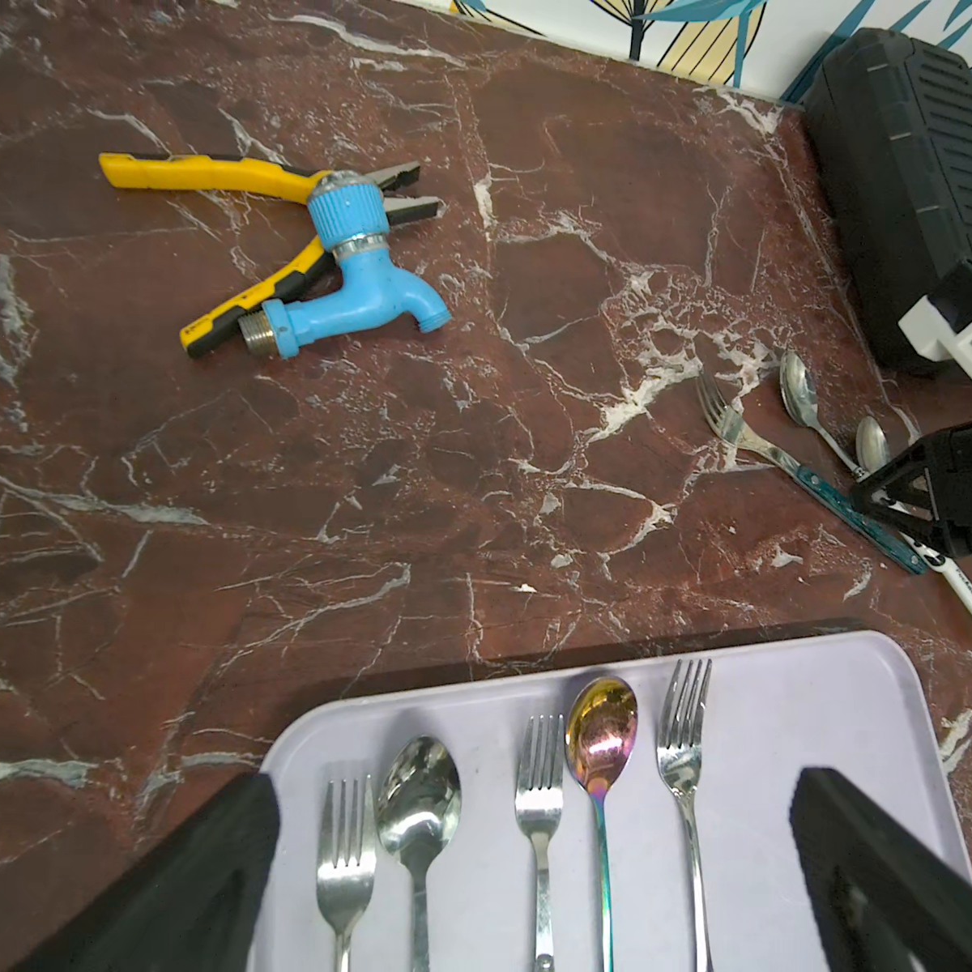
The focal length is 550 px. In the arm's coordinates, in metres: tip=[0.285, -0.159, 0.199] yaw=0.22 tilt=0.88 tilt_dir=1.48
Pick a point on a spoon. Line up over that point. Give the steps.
Spoon: at (419, 798)
Spot straight below the gripper: (402, 734)
Error right in the picture ≈ 0.006 m
Error up in the picture ≈ -0.023 m
Picture right, in the arm's axes = (cos(yaw), sin(yaw)) = (cos(0.22), sin(0.22)) = (0.976, 0.218)
Picture up, in the arm's axes = (-sin(yaw), cos(yaw)) = (-0.218, 0.976)
Move = error right × picture right + error up × picture up = 0.006 × (0.976, 0.218) + (-0.023) × (-0.218, 0.976) = (0.011, -0.021) m
Target = tip + move = (0.285, -0.159) + (0.011, -0.021) = (0.296, -0.180) m
Length of the move = √(0.011² + (-0.021)²) = 0.024 m
Lined up before the move (within 0.02 m)? 0.024 ≥ 0.02, so no
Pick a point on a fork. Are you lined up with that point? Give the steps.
Fork: at (726, 423)
Spot straight below the gripper: (402, 734)
Error right in the picture ≈ 0.204 m
Error up in the picture ≈ 0.181 m
Picture right, in the arm's axes = (cos(yaw), sin(yaw)) = (cos(0.22), sin(0.22)) = (0.976, 0.218)
Picture up, in the arm's axes = (-sin(yaw), cos(yaw)) = (-0.218, 0.976)
Move = error right × picture right + error up × picture up = 0.204 × (0.976, 0.218) + 0.181 × (-0.218, 0.976) = (0.160, 0.221) m
Target = tip + move = (0.285, -0.159) + (0.160, 0.221) = (0.445, 0.062) m
Length of the move = √(0.160² + 0.221²) = 0.273 m
Lined up (within 0.02 m)? 0.273 ≥ 0.02, so no
